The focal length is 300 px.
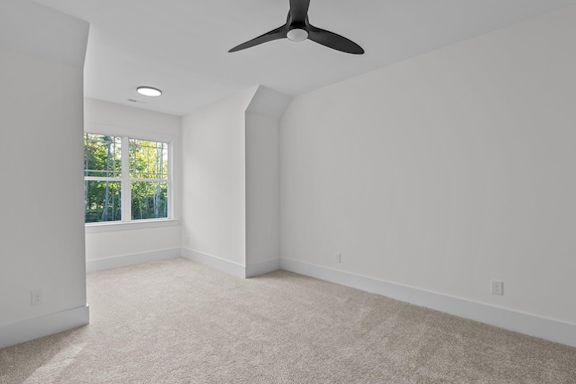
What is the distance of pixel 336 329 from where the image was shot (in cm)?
254

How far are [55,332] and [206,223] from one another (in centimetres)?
252

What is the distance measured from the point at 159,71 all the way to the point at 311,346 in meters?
3.16

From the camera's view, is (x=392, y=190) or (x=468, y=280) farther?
(x=392, y=190)

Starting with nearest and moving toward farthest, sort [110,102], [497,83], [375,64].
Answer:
[497,83], [375,64], [110,102]

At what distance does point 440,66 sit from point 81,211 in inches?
140

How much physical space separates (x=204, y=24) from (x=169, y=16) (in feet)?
0.87

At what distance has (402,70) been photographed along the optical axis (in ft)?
10.5

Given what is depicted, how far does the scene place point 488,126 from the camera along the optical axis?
267 centimetres

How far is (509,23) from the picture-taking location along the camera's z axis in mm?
2493

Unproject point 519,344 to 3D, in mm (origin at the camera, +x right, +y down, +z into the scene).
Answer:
(1748, 1150, 2294)

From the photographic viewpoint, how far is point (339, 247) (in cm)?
380

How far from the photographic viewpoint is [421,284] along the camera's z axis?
309 cm

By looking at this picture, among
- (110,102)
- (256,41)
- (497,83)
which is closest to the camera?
(256,41)

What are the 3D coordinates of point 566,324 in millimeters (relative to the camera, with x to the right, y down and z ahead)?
(2101, 1000, 2299)

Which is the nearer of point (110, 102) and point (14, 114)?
point (14, 114)

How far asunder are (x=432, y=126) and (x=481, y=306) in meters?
1.71

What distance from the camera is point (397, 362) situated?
2.06 meters

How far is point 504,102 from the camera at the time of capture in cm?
259

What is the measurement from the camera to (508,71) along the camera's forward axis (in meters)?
2.57

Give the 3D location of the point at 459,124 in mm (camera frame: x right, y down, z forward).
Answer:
(1590, -623, 2839)

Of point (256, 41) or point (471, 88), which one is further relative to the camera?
point (471, 88)

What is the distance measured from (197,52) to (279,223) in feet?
8.23
